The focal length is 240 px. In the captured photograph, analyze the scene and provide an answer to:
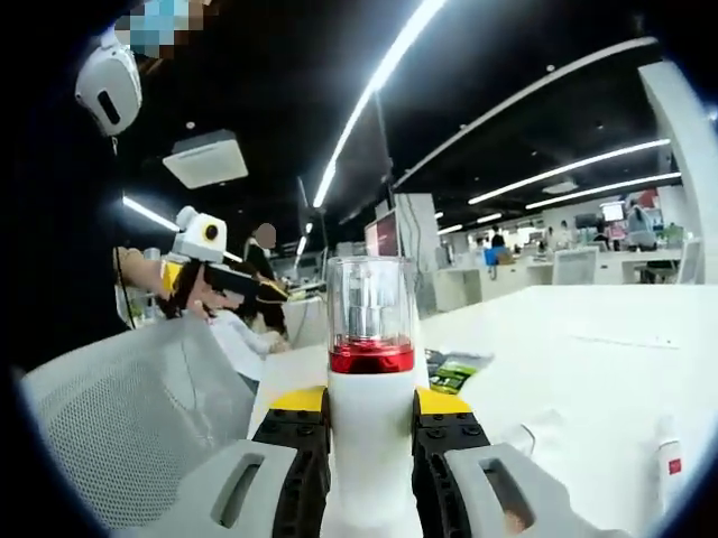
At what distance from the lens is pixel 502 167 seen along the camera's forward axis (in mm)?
3821

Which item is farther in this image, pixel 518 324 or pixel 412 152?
pixel 412 152

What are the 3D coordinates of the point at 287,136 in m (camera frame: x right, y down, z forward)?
(-1.115, -1.868, 2.505)

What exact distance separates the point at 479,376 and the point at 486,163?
452.0cm

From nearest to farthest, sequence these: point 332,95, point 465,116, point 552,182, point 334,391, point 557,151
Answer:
point 334,391 → point 332,95 → point 465,116 → point 557,151 → point 552,182

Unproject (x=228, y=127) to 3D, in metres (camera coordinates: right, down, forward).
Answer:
(-1.706, -1.797, 1.946)

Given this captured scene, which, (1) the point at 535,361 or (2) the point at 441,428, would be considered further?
(1) the point at 535,361

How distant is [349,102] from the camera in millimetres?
2111

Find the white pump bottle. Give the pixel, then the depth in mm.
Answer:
(369, 448), 86 mm

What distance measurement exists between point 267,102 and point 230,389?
2.70 m

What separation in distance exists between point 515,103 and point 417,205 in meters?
3.29

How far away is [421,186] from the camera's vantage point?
4862 mm

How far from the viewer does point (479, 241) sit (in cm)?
531.4

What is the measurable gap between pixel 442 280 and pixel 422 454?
4002 millimetres

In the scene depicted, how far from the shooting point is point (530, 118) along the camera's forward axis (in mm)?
2139

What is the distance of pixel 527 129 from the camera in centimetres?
241.3

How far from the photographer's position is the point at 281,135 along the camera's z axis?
2450mm

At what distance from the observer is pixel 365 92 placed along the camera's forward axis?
5.610ft
